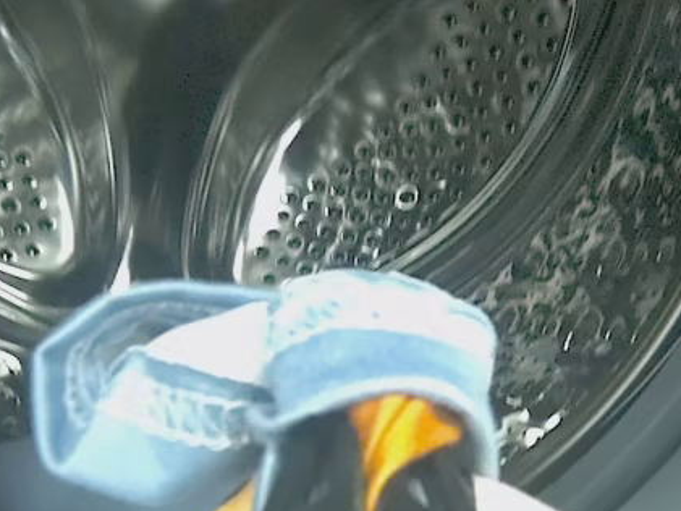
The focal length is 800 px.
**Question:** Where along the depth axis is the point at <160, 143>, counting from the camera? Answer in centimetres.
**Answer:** 43 cm

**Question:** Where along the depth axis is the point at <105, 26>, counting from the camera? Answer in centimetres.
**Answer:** 41 cm

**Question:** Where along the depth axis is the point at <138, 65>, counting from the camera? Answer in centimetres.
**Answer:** 42 cm

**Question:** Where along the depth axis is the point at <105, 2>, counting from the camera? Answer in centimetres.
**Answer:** 40 cm

